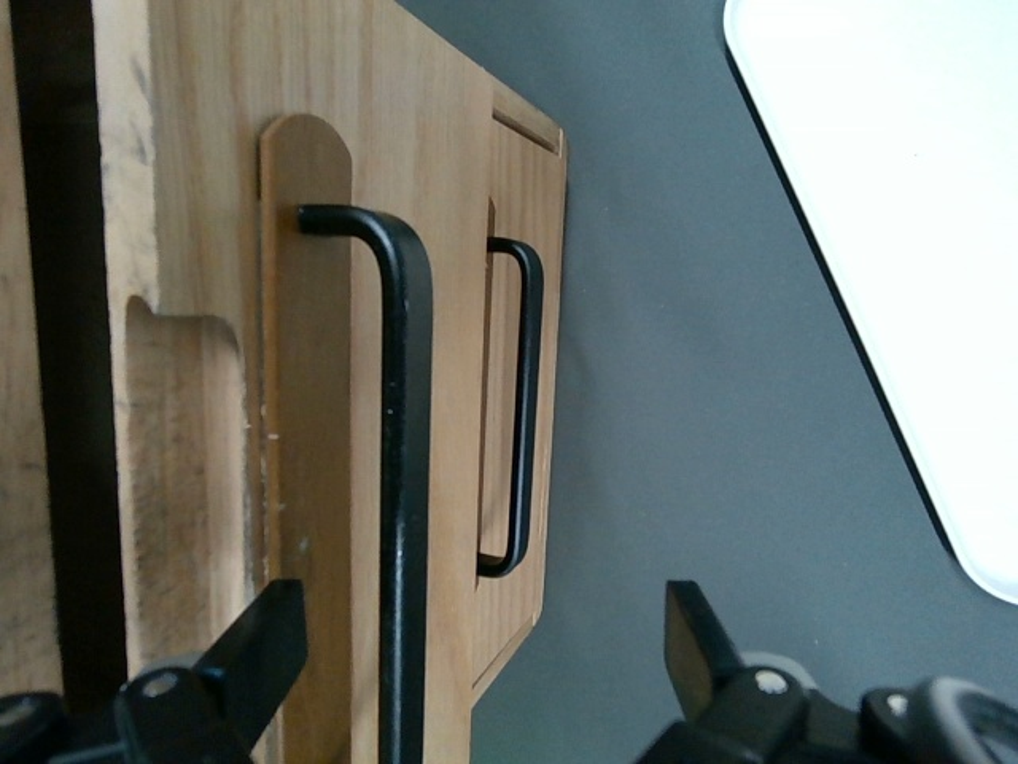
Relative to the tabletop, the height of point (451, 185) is 168 millimetres.
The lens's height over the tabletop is 389 millimetres.
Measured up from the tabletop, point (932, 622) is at 0 millimetres.
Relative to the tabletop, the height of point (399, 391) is 254 millimetres.
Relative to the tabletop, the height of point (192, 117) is 285 millimetres.
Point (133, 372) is 298 millimetres above the tabletop.
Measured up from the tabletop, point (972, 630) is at 0 millimetres.
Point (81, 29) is 295 millimetres above the tabletop.
